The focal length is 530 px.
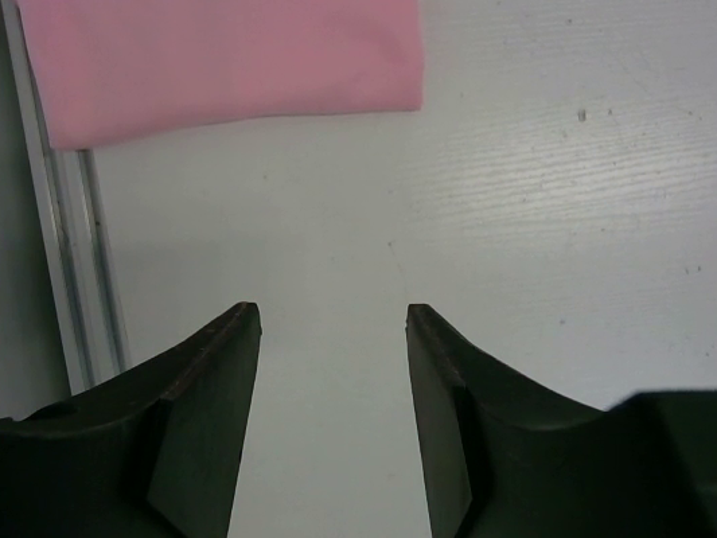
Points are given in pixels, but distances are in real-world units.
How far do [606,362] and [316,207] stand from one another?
0.699 feet

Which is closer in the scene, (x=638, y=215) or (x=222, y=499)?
(x=222, y=499)

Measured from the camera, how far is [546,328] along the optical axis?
34.0 cm

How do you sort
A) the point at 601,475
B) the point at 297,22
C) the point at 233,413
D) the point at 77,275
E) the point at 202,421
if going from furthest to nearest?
the point at 77,275 > the point at 297,22 > the point at 233,413 > the point at 202,421 > the point at 601,475

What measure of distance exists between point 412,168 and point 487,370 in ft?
0.793

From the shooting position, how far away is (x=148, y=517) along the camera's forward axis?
7.1 centimetres

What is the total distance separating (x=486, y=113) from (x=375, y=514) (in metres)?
0.273

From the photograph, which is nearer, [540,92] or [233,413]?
[233,413]

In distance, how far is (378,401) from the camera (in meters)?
0.347

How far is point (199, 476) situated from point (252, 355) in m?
0.051

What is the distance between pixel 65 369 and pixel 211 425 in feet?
1.035

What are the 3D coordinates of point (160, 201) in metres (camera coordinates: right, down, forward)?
(-0.122, -0.042, 0.322)

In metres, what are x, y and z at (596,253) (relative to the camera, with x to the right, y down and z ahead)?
(0.151, -0.010, 0.333)

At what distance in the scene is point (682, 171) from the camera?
0.325 meters

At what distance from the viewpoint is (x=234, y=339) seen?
120 mm

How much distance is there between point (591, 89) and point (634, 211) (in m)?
0.081

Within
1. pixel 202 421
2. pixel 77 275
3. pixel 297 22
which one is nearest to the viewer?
pixel 202 421

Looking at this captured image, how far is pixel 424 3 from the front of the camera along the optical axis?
0.305m

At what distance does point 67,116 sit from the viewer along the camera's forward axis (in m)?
0.295

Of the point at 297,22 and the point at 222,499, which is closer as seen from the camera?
the point at 222,499

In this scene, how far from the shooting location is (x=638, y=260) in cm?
33.4

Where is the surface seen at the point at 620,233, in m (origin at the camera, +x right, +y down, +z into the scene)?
(0.165, -0.023, 0.331)

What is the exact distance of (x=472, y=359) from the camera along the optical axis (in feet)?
0.326
